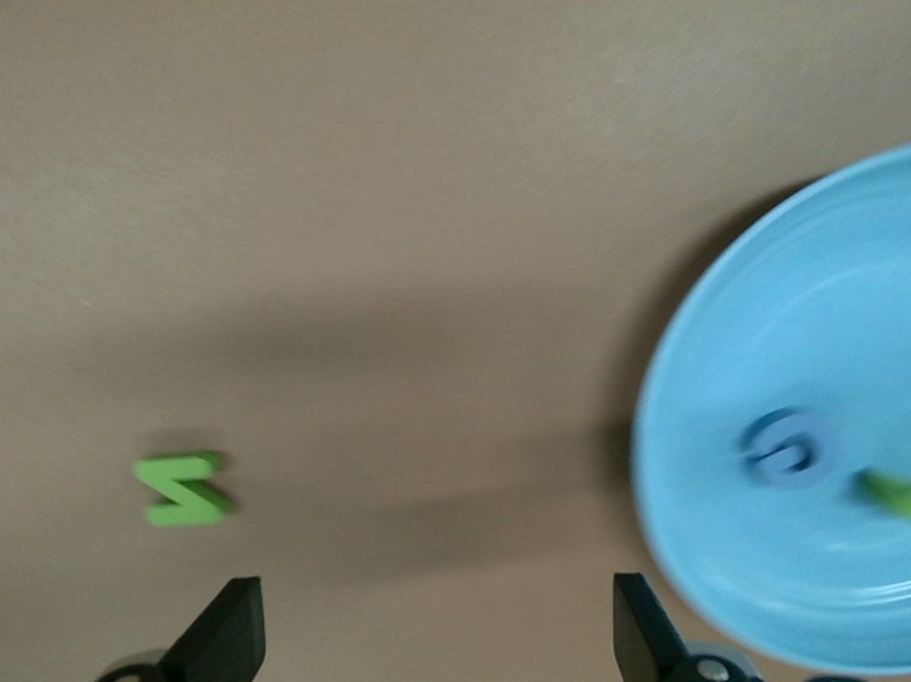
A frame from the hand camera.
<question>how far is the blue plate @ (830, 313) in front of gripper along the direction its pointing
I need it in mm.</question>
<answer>For the fingertips to be even with the blue plate @ (830, 313), the arm must advance 62 millimeters.</answer>
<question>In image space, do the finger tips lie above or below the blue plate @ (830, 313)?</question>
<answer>In the image, the finger tips are below the blue plate @ (830, 313).</answer>
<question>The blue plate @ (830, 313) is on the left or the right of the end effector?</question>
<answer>Horizontally, the blue plate @ (830, 313) is offset from the gripper to the right.</answer>
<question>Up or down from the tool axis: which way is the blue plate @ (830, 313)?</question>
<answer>For pointing at the blue plate @ (830, 313), the required vertical shift in gripper coordinates is up.</answer>
